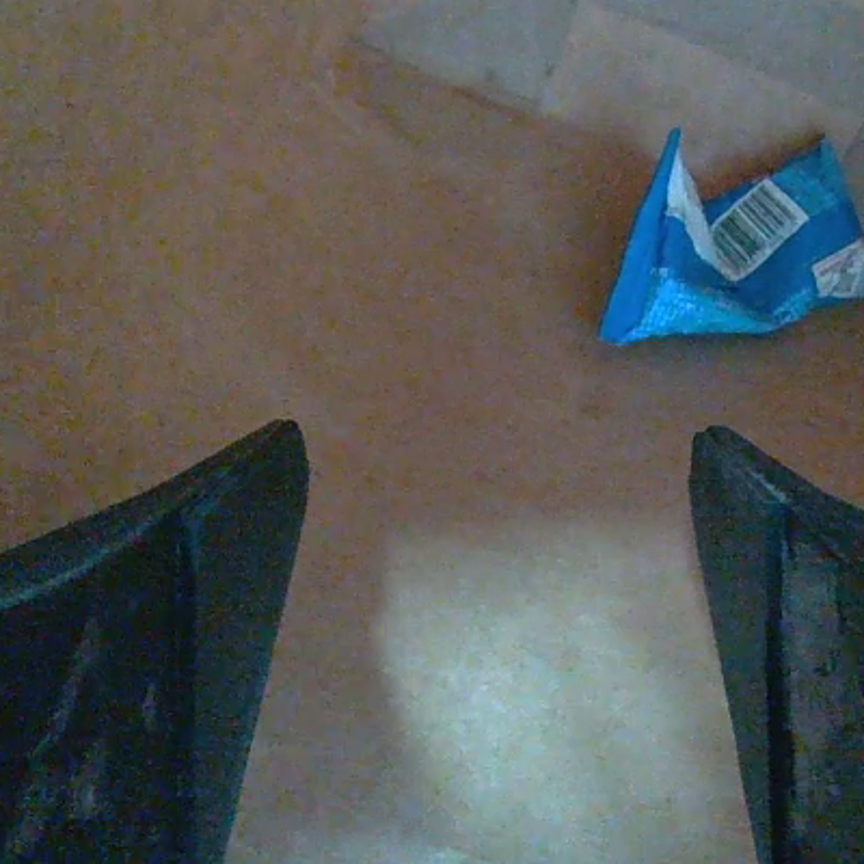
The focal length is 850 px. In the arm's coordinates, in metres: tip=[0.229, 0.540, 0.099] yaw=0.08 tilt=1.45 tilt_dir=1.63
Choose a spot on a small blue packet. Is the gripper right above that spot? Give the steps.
Small blue packet: pixel (737, 264)
Spot straight below the gripper: (446, 576)
Error right in the image ≈ 0.096 m
Error up in the image ≈ 0.117 m
Image right, in the arm's axes = (cos(yaw), sin(yaw)) = (cos(0.08), sin(0.08)) = (0.997, 0.080)
Image up, in the arm's axes = (-sin(yaw), cos(yaw)) = (-0.080, 0.997)
Move = error right × image right + error up × image up = 0.096 × (0.997, 0.080) + 0.117 × (-0.080, 0.997) = (0.086, 0.124) m
New position = tip + move = (0.229, 0.540) + (0.086, 0.124) = (0.315, 0.664) m
Distance to move = √(0.086² + 0.124²) = 0.151 m
Lined up (within 0.02 m)? 0.151 ≥ 0.02, so no
